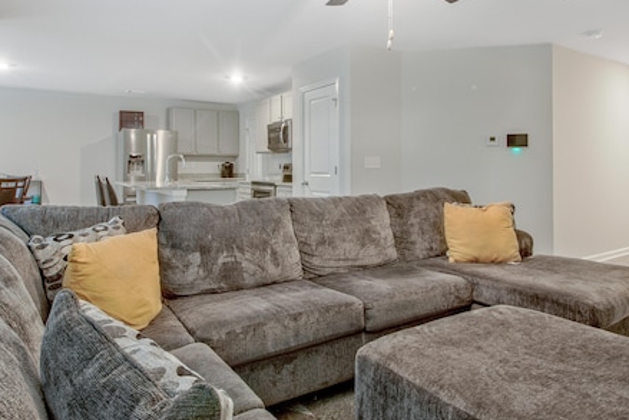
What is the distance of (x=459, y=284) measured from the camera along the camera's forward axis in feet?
8.06

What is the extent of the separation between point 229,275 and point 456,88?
3.55m

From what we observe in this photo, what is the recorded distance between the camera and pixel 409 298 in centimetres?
226

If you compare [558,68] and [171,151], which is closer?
[558,68]

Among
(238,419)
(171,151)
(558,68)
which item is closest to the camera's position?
(238,419)

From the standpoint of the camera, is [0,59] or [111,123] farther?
[111,123]

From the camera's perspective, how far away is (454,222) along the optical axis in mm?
2883

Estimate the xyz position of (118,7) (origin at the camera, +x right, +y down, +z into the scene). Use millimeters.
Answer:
(-1596, -1645, 3290)

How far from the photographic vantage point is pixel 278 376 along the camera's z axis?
6.34ft

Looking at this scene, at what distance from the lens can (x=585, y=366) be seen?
134 centimetres

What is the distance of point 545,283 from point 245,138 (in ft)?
21.6

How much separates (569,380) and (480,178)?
3645 millimetres

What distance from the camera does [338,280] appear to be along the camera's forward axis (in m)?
2.48

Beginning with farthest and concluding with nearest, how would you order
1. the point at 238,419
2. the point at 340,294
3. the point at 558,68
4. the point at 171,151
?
the point at 171,151 > the point at 558,68 > the point at 340,294 > the point at 238,419

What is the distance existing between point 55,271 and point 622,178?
19.8ft

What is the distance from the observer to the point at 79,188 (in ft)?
23.6

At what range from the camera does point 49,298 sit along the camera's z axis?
1.70 meters

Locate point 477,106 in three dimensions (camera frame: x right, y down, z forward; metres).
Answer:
(1.81, -1.15, 4.55)

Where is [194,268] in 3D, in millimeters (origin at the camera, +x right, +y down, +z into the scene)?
(-618, 295, 2188)

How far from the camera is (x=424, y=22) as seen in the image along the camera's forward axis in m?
3.67

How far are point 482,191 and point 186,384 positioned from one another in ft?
14.8

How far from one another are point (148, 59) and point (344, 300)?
13.6 feet

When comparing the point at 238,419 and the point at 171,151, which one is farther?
the point at 171,151
